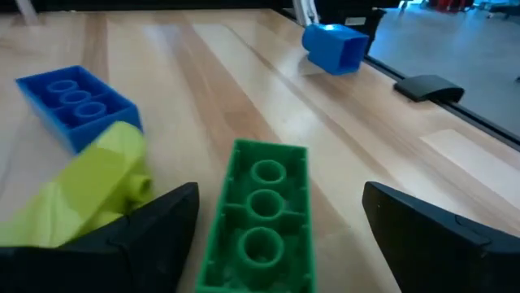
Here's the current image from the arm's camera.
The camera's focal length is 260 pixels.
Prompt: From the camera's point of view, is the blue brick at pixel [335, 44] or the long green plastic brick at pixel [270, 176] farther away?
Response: the blue brick

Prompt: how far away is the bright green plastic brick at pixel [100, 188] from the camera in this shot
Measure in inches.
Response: 3.0in

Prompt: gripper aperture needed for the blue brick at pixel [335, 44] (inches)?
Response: 1.6in

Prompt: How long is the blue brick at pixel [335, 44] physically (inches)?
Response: 2.3in

